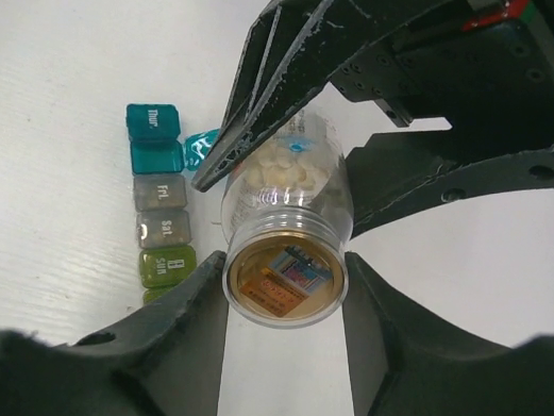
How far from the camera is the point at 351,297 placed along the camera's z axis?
0.328 feet

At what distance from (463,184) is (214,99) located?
27.3cm

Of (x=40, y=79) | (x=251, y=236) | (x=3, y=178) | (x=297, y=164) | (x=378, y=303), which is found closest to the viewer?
(x=378, y=303)

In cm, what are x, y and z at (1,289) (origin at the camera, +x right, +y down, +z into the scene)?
(-18.9, 5.6, 28.6)

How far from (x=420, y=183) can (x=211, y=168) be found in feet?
0.268

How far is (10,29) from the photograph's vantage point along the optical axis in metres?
0.326

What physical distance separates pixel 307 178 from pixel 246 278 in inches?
1.78

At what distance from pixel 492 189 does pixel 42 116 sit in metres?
0.317

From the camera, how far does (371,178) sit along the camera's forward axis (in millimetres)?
181

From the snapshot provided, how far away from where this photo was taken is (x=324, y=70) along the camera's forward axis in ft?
0.434

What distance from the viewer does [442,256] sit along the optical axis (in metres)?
0.439

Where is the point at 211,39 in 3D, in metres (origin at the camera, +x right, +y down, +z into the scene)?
(-0.061, -0.157, 0.390)

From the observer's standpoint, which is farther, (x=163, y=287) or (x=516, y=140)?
(x=163, y=287)

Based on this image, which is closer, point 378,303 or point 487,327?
point 378,303

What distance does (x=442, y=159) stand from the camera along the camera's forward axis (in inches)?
6.10

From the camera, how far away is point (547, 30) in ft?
0.372

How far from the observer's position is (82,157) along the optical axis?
12.79 inches

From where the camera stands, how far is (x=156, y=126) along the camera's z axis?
1.081 feet

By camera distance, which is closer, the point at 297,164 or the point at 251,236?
the point at 251,236

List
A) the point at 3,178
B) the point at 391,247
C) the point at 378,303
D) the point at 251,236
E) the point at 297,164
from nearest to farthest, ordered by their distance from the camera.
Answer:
the point at 378,303, the point at 251,236, the point at 297,164, the point at 3,178, the point at 391,247

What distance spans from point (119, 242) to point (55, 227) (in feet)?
0.149

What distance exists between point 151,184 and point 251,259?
0.214 metres

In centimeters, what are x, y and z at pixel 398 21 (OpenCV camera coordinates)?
(3.3, -5.1, 11.2)
